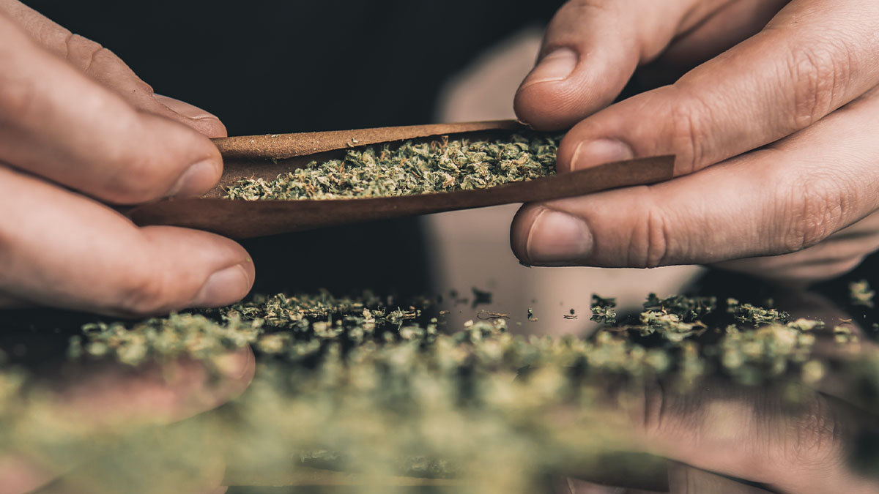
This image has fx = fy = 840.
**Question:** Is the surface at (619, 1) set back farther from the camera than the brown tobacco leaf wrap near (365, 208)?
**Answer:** Yes

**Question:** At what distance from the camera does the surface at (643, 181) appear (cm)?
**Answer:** 16.3 cm

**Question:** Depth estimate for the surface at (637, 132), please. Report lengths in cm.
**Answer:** 16.1 cm

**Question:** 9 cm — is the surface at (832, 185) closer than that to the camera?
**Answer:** No

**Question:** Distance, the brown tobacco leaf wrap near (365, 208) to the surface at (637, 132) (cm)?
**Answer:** 5.4 cm

